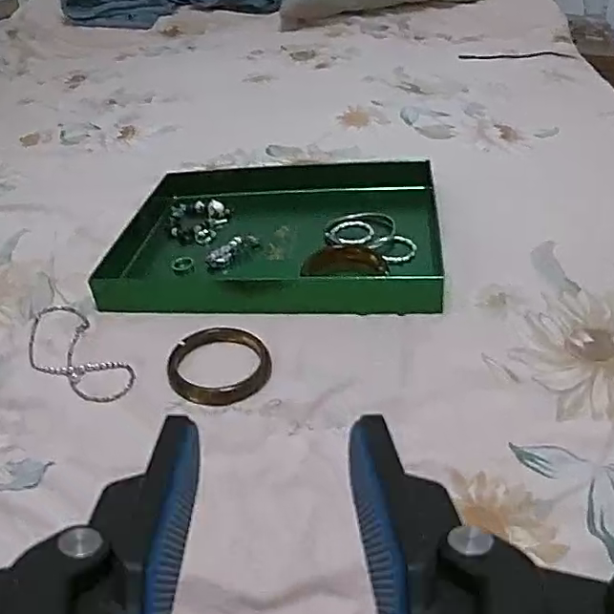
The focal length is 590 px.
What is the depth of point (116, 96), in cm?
109.6
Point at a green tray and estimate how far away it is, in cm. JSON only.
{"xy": [285, 207], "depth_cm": 61.8}
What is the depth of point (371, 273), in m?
0.50
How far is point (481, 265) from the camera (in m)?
0.48
